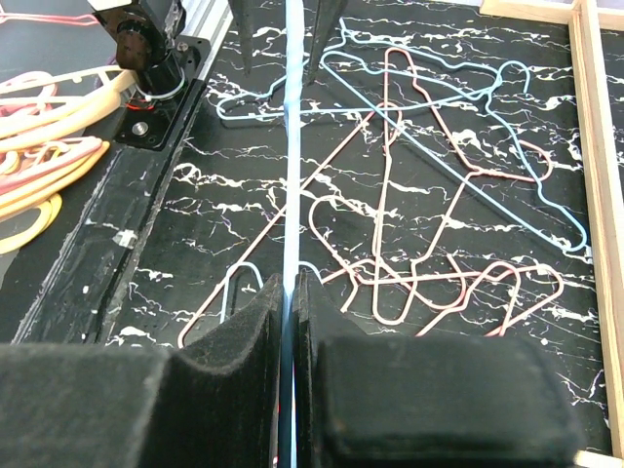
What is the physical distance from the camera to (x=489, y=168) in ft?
1.554

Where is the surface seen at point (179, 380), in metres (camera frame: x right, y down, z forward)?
(-0.014, 0.015, 0.039)

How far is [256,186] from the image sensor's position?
0.467m

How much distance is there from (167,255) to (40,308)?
0.470ft

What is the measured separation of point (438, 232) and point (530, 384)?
0.421 m

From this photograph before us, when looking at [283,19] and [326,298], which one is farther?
[283,19]

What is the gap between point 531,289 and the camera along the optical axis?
0.414m

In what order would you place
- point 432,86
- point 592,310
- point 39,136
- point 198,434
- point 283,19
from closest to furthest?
point 198,434 < point 592,310 < point 39,136 < point 432,86 < point 283,19

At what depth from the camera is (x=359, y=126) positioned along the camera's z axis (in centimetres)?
49.7

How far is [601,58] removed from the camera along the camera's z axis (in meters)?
0.486

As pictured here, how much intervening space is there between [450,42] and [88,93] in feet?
1.702

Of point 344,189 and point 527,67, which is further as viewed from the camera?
point 527,67

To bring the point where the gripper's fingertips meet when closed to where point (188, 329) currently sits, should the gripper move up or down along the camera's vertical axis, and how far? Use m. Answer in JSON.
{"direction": "down", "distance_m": 0.078}

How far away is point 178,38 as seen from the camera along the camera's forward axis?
0.558m

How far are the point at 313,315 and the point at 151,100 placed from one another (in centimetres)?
50.4

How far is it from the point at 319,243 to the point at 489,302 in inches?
7.67

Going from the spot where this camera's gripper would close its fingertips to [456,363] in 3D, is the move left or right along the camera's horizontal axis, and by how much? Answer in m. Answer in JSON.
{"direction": "right", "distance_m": 0.021}

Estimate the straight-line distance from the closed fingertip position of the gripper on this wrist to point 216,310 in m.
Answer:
0.281

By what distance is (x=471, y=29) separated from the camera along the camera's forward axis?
22.47 inches

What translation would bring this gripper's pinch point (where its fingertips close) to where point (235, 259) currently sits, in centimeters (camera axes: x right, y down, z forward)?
(-7.8, 0.8, 28.0)

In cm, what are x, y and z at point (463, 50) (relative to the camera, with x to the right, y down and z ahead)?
(22.0, -27.3, 55.4)

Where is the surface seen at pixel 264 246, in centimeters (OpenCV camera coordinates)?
(-5.4, 1.0, 43.6)

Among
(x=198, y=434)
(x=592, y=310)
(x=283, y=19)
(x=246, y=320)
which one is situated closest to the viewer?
(x=198, y=434)

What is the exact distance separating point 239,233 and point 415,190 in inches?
8.50

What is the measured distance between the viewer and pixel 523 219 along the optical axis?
17.56 inches

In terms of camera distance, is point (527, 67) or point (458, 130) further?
point (527, 67)

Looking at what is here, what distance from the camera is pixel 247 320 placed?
94 millimetres
